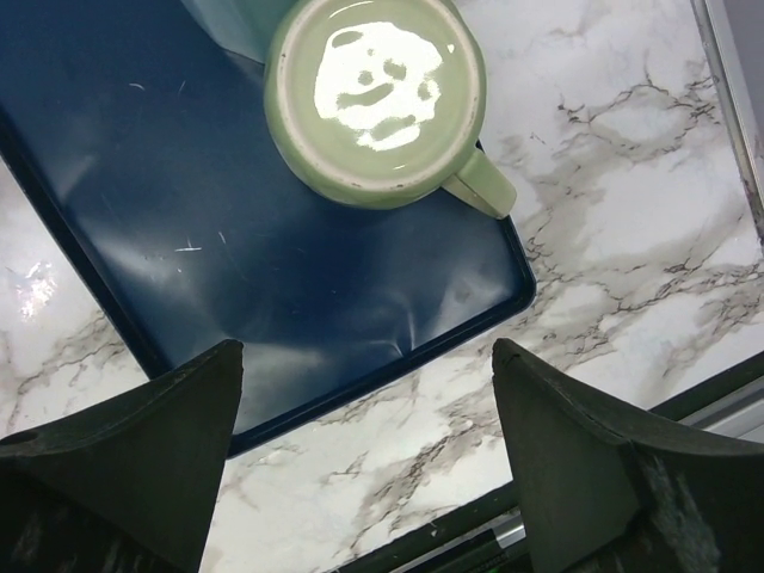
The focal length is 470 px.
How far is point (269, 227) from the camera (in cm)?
25.3
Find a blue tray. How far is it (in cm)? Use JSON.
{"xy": [136, 143], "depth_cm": 23.7}
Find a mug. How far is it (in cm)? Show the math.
Pixel: (375, 82)
Opposite edges: (265, 109), (484, 109)
Span in pixels = 484 - 265 = 219 px
Real span ≈ 7.8 cm
Distance from the camera = focal length · real span / span in pixels = 470 · 7.8 / 219 = 16.7 cm
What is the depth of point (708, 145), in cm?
27.3
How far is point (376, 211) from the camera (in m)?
0.26
